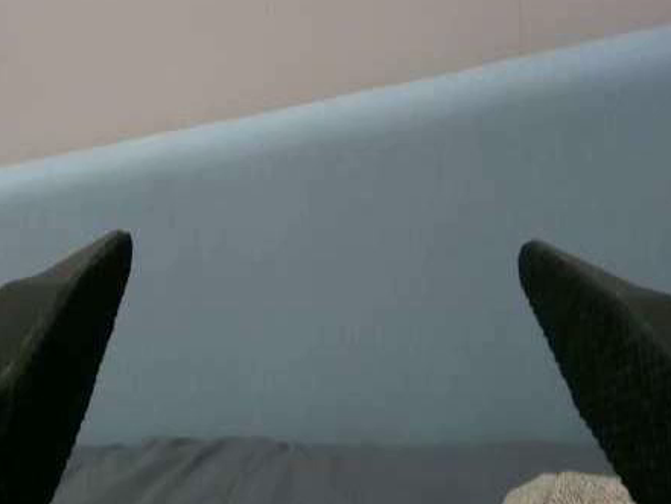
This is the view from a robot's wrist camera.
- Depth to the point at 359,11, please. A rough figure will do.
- 47 cm
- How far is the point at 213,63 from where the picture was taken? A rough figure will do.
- 49 cm
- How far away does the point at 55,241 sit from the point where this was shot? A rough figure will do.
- 45 cm
